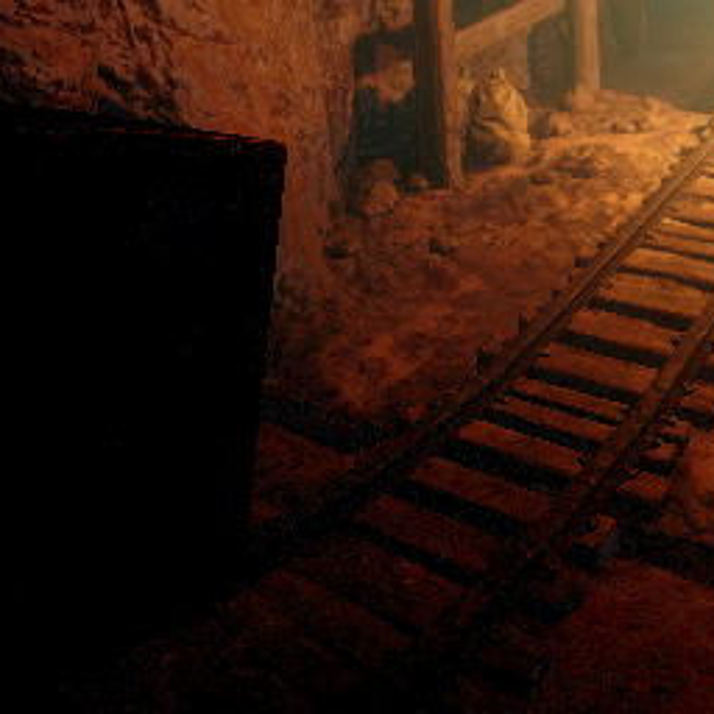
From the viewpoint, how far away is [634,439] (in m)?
3.71

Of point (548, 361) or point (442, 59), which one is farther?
point (442, 59)

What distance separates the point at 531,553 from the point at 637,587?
0.51 metres

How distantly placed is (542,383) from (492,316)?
0.91 meters

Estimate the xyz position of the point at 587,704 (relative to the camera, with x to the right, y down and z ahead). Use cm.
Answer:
(64, 95, 256)

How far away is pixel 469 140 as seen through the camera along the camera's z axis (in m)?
7.04

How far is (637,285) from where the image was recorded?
505cm

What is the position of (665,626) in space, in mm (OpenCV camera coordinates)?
(984, 845, 2925)

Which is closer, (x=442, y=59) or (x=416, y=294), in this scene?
(x=416, y=294)

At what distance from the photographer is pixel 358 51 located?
6856 millimetres

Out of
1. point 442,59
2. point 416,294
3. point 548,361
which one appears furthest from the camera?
point 442,59

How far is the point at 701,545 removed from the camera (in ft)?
11.8

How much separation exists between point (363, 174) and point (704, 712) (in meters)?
5.05

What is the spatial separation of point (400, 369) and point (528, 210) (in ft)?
6.68

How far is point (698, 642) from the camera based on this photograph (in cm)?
284

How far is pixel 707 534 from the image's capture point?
3621mm

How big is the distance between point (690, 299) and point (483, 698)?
303 cm

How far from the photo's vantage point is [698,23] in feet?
32.7

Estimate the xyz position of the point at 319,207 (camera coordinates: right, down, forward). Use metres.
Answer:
(-0.26, -1.08, 6.32)

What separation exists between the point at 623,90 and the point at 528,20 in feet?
4.75

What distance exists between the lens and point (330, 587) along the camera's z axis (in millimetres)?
2964

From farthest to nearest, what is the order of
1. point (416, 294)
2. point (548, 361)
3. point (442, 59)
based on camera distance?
1. point (442, 59)
2. point (416, 294)
3. point (548, 361)
